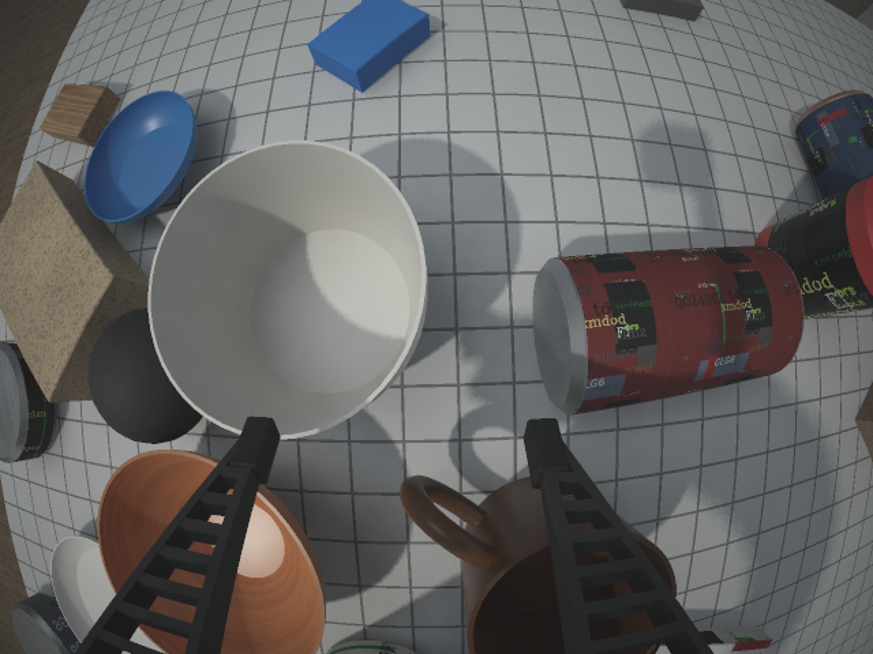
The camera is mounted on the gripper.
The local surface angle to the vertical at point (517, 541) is 0 deg.
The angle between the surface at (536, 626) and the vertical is 0 deg.
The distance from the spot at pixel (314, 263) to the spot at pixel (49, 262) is 17 cm.
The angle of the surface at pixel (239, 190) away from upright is 2 deg.
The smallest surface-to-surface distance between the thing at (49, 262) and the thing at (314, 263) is 6 cm.
